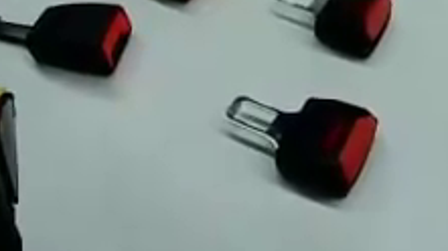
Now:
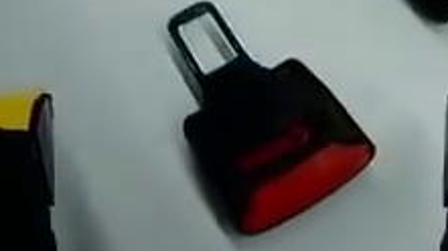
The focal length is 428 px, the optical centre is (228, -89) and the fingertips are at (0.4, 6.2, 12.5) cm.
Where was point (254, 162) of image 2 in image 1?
[329, 143]
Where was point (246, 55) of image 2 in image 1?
[281, 111]
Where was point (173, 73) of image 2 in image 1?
[239, 147]
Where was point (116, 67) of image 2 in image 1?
[202, 161]
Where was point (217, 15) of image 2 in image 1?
[251, 100]
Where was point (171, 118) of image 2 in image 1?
[258, 169]
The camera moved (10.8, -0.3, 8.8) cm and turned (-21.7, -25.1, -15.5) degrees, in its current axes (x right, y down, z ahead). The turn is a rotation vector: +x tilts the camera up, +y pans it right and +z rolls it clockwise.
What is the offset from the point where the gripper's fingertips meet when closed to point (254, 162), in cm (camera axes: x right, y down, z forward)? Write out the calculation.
Same point in image 1: (329, 143)
Lens distortion: large, but it has little effect on this depth
Without the rotation = (329, 143) rotated by (21.7, 25.1, 15.5) degrees = (478, 28)
Parallax in x = 478 - 254 = 224 px
Pixels from centre = 478 - 228 = 250 px
Depth = (focal length * move right - pixels from centre * move ahead) / parallax = (428 * 10.8 - 250 * 8.8) / 224 = (4622.4 - 2200) / 224 = 2422.4 / 224 = 10.8 cm
Right of the camera ≈ 0.8 cm
Down from the camera ≈ 7.3 cm
From the fingertips = (right, down, depth) - fingertips = (0.8, 7.3, 10.8) - (0.4, 6.2, 12.5) = (0.4, 1.1, -1.7) cm
Would the fingertips close on that exact spot? maybe
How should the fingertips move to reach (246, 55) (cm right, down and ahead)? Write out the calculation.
Same point in image 1: (281, 111)
Lens distortion: large, but it has little effect on this depth
Without the rotation = (281, 111) rotated by (21.7, 25.1, 15.5) degrees = (439, -18)
Parallax in x = 439 - 246 = 193 px
Pixels from centre = 439 - 228 = 211 px
Depth = (focal length * move right - pixels from centre * move ahead) / parallax = (428 * 10.8 - 211 * 8.8) / 193 = (4622.4 - 1856.8) / 193 = 2765.6 / 193 = 14.3 cm
Right of the camera ≈ 0.6 cm
Down from the camera ≈ 5.0 cm
From the fingertips = (right, down, depth) - fingertips = (0.6, 5.0, 14.3) - (0.4, 6.2, 12.5) = (0.2, -1.2, 1.8) cm
Would the fingertips close on that exact spot? no
